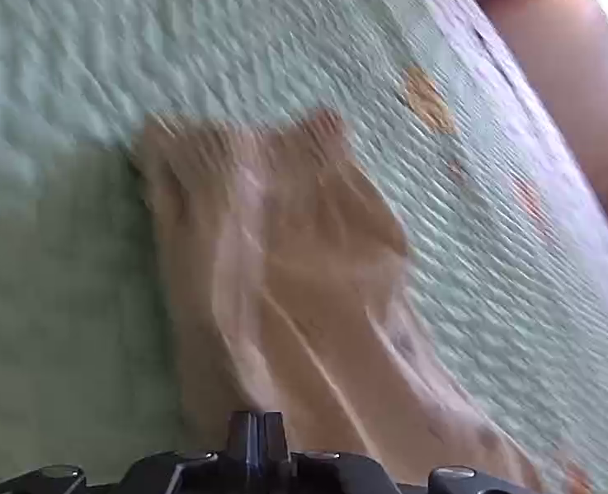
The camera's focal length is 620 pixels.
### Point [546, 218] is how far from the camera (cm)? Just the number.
79.7

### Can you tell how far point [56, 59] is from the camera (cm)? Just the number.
18.3

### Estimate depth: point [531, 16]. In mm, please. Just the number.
2146

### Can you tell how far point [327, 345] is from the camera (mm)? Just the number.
188

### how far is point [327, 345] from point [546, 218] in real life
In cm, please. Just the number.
69.4

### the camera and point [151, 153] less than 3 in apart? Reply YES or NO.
NO.

